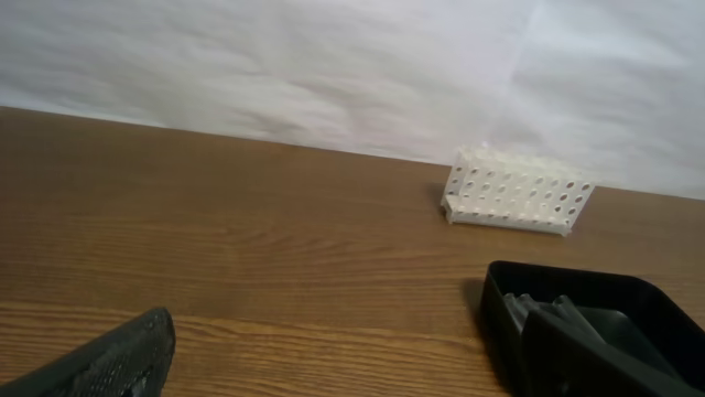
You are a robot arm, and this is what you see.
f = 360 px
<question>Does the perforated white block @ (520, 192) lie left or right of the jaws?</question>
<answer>right</answer>
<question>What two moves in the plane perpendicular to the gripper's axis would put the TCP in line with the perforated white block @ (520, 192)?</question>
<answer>right 8.7 in, down 5.0 in</answer>
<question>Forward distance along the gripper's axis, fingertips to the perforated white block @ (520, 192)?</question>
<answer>about 14.3 in</answer>
